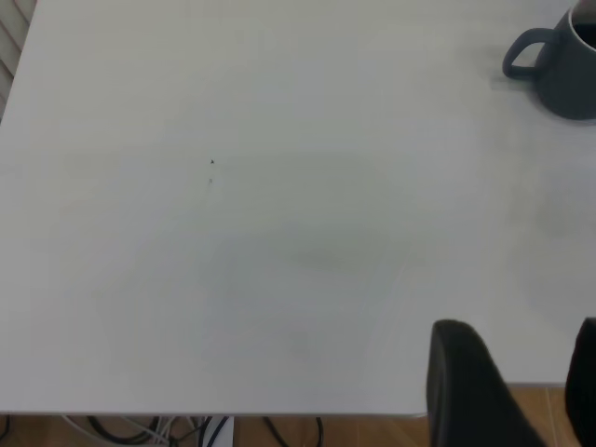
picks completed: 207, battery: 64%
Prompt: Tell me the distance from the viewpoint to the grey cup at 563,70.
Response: Maybe 20.3 inches.

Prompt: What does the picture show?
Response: A mostly bare white tabletop with a dark grey mug at the top right, cables below the near edge, and black gripper fingers at the bottom right.

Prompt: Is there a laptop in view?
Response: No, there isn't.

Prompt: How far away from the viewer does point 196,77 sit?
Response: 22.9 inches.

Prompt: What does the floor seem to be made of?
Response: Wood, or something like it.

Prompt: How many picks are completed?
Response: 207 picks

